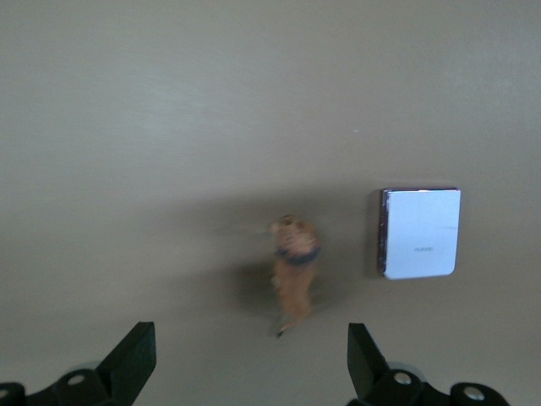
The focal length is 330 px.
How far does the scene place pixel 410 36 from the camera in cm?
29.7

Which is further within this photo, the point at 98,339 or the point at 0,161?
the point at 98,339

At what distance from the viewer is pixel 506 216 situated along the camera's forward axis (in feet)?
1.112

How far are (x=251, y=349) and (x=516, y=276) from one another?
294 millimetres

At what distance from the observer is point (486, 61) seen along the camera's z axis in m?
0.309

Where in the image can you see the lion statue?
[291,272]

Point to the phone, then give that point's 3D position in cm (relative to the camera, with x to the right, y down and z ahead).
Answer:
(419, 233), at (14.1, 2.5, 31.4)

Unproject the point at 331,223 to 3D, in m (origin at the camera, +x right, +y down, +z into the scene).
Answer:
(0.057, 0.017, 0.319)

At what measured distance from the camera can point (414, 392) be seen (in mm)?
97

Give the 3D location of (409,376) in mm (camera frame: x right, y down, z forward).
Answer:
(43, 54, 103)

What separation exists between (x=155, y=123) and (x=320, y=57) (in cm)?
15.7

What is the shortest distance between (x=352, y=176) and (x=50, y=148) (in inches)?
10.64

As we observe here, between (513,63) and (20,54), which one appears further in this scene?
(513,63)

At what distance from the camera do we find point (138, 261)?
30.3 cm

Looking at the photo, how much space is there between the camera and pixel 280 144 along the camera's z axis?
30.1 cm

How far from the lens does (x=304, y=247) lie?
0.284 metres

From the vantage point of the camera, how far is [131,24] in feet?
0.888

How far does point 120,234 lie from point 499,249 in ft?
1.253

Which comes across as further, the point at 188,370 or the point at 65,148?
the point at 188,370
